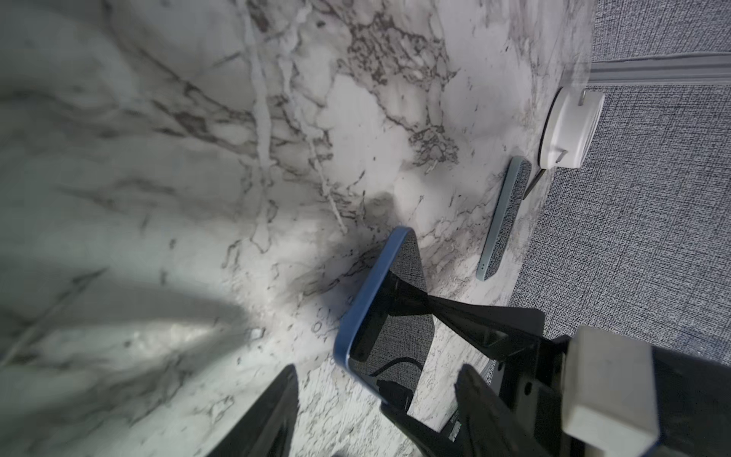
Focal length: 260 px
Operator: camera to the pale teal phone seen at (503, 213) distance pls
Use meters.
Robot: 0.304 m.
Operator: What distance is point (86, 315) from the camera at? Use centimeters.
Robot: 6.2 cm.
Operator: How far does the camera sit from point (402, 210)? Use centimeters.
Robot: 15.5 cm.
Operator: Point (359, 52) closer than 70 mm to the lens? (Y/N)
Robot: N.
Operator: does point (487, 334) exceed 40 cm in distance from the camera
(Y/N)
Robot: N.
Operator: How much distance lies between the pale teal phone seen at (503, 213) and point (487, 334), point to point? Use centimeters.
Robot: 16.7 cm.
